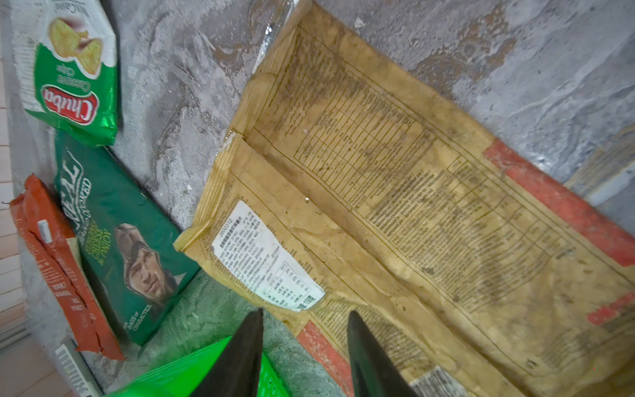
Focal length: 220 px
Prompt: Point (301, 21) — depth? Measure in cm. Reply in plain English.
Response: The distance between the lens and point (301, 21) is 15.1 centimeters.

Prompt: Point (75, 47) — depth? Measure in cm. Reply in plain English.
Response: The distance between the lens and point (75, 47) is 22.7 centimeters.

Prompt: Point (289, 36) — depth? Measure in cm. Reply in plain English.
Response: The distance between the lens and point (289, 36) is 15.6 centimeters.

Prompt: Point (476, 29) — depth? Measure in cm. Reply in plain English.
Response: The distance between the lens and point (476, 29) is 11.7 centimeters.

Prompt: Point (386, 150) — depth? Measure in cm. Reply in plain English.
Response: The distance between the lens and point (386, 150) is 14.6 centimeters.

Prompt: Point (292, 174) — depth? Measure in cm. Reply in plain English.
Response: The distance between the lens and point (292, 174) is 17.8 centimeters.

